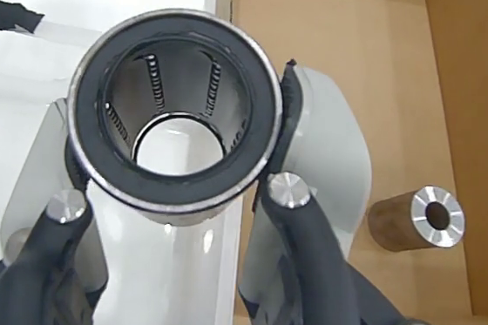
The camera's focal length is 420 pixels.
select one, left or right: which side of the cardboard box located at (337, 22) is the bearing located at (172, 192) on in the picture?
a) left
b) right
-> a
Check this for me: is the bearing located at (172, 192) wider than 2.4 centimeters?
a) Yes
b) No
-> a
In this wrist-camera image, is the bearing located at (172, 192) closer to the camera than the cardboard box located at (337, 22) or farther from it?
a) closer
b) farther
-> a
